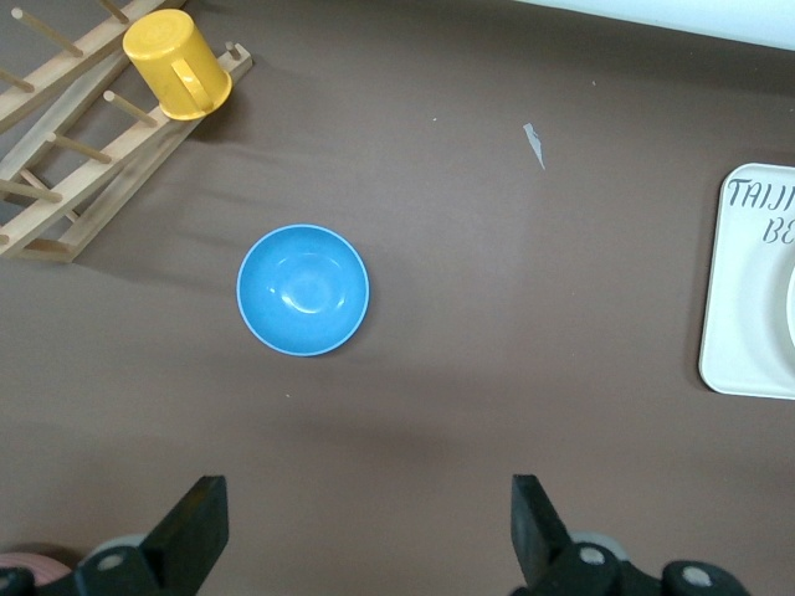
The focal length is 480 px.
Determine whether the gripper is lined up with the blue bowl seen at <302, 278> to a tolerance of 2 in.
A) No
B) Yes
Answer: A)
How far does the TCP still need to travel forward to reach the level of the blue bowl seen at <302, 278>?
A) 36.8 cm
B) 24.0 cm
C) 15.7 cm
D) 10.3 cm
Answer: A)
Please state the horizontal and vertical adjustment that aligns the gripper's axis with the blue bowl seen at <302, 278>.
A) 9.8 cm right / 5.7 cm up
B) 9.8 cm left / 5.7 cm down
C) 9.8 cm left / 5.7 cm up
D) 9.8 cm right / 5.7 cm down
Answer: C)
